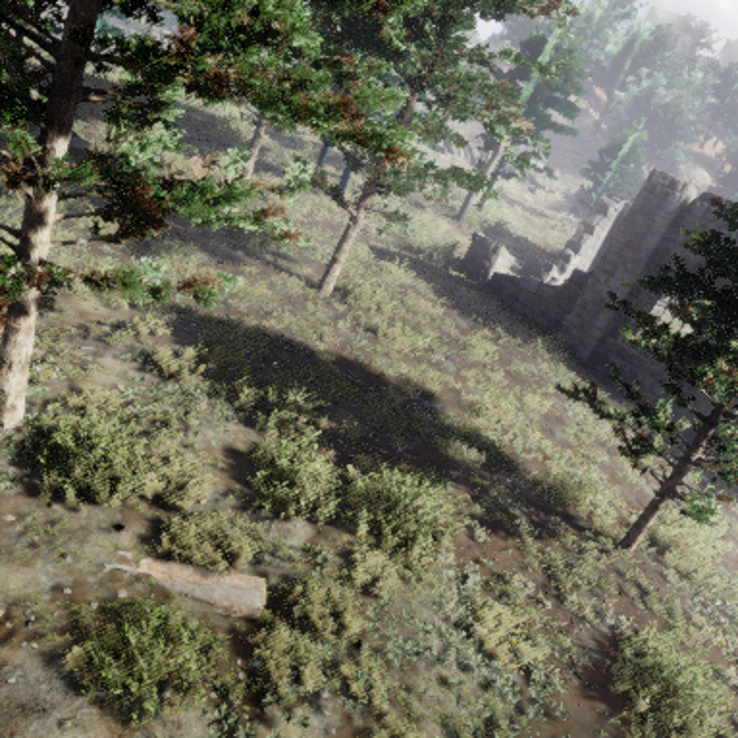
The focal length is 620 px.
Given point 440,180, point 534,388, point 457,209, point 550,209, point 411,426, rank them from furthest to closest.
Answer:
point 550,209, point 457,209, point 534,388, point 440,180, point 411,426

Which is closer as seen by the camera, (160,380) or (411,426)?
(160,380)

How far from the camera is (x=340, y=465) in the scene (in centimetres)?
1036

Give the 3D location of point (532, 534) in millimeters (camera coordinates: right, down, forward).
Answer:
(2974, 3037, 10936)

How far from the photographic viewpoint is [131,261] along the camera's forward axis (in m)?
14.5

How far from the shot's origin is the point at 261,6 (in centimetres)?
493

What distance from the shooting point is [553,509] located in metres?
12.0

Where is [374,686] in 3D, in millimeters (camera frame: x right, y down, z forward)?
(68, 3617, 6667)

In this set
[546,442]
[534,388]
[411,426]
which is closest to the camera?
[411,426]

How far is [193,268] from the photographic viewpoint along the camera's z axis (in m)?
14.8

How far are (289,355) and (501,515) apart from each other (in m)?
5.53

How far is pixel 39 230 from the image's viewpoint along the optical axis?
746 centimetres

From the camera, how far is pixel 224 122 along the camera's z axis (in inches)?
1309

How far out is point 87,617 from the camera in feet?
19.8

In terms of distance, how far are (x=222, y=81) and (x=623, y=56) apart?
8283 centimetres

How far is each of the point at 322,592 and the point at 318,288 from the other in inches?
437

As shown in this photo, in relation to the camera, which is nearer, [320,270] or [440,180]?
[440,180]

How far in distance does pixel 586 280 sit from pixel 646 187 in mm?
3252

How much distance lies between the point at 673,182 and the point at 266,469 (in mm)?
16811

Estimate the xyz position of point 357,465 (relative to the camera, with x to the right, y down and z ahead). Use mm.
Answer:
(-192, 1669, 10338)

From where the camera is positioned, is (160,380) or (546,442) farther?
(546,442)

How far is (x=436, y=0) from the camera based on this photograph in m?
12.7

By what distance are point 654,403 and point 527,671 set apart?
14.2m
